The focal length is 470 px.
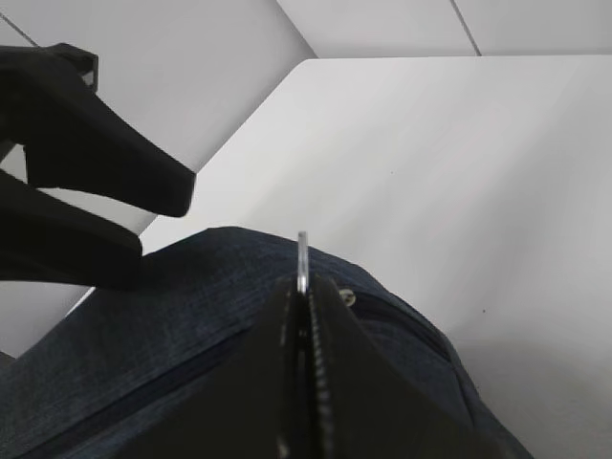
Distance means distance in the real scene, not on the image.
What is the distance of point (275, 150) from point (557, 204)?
420mm

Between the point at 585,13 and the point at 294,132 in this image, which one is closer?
the point at 585,13

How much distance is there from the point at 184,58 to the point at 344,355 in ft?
2.523

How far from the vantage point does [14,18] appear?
651mm

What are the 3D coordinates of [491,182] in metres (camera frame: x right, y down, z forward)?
(0.148, -0.024, 0.381)

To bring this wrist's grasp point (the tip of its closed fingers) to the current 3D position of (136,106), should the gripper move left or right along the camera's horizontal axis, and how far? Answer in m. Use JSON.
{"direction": "left", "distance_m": 0.276}

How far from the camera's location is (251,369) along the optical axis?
0.077m

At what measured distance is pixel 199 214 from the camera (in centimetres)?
70.2

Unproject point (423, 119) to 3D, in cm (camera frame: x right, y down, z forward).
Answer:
(12.1, -9.8, 49.6)

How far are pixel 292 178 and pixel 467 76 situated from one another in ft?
0.766

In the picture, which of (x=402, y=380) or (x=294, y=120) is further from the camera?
(x=294, y=120)

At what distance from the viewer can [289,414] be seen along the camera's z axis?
0.065 metres

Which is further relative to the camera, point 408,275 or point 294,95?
point 294,95

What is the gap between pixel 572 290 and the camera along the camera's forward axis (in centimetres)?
28.6

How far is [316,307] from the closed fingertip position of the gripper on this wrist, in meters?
0.022

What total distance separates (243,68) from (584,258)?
0.662 m

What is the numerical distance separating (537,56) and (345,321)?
0.439m

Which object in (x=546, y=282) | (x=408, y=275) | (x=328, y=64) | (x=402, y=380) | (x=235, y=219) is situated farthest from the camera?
(x=328, y=64)

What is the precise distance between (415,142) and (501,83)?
0.311 ft

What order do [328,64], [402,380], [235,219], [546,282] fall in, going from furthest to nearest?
[328,64] → [235,219] → [546,282] → [402,380]

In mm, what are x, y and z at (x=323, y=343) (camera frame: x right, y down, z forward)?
(3, 24, 86)

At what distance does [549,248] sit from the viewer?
31.3cm

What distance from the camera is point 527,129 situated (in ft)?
1.290

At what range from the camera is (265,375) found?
0.248 ft

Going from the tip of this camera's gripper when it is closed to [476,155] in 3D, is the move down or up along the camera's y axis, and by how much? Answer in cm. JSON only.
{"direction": "up", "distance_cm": 7.5}

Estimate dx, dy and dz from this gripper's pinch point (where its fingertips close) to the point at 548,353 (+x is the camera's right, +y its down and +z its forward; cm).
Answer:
(13.9, 5.6, 15.0)

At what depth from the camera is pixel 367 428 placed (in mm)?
61
